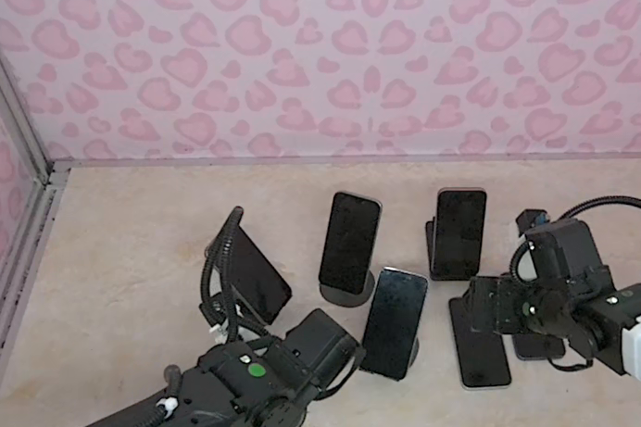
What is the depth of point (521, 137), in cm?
123.8
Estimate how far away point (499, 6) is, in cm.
104.1
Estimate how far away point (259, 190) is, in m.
1.19
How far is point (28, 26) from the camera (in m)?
1.05
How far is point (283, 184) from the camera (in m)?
1.20
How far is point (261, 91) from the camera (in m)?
1.15
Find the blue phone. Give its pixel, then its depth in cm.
(476, 317), 81.9 cm
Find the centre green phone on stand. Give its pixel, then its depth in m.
(396, 307), 0.940 m
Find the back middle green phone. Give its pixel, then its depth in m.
(352, 222), 0.968 m
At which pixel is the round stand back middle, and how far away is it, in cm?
(339, 295), 104.4 cm
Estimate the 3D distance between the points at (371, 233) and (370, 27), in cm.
33.0
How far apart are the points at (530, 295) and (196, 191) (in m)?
0.63
